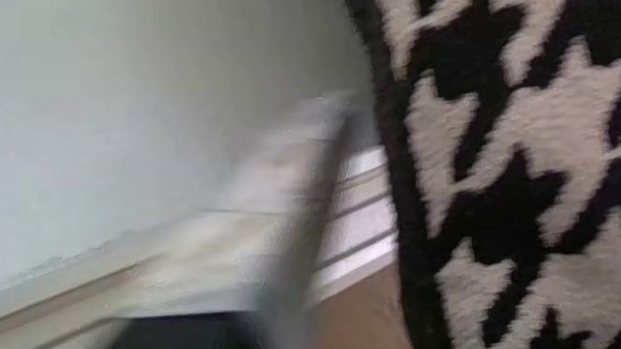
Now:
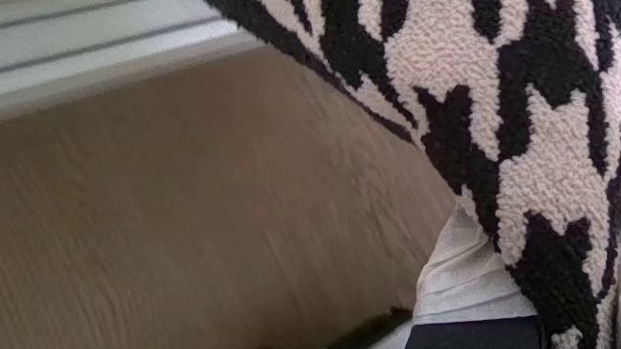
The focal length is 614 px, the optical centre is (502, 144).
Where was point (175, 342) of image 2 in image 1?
out of view
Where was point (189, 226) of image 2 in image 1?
out of view
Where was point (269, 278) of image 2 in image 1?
out of view
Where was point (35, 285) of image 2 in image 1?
out of view
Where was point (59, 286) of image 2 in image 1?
out of view
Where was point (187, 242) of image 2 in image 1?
out of view
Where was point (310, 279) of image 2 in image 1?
out of view
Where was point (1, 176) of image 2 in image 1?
out of view
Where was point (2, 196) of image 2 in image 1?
out of view
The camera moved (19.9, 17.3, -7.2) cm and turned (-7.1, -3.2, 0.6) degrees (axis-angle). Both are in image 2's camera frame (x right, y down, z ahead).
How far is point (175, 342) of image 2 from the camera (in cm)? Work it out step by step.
In image 1: out of view, so can't triangulate
Estimated depth ≈ 62.7 cm
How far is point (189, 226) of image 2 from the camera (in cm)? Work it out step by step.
In image 1: out of view, so can't triangulate
Estimated depth ≈ 66.1 cm
